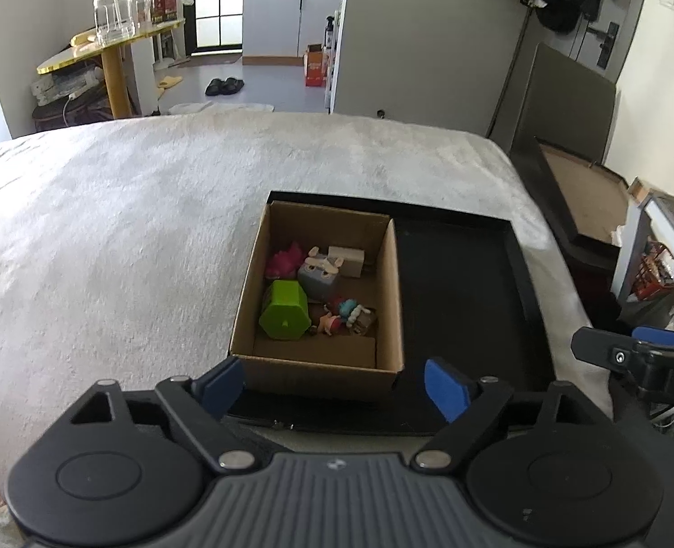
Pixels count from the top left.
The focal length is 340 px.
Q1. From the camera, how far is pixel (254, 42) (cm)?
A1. ~214.5 centimeters

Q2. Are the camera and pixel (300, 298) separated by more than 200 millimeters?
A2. Yes

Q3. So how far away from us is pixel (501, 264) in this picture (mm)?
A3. ~483 millimeters

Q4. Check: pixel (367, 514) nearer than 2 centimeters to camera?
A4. No

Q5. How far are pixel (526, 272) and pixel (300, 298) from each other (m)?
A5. ~0.334 meters

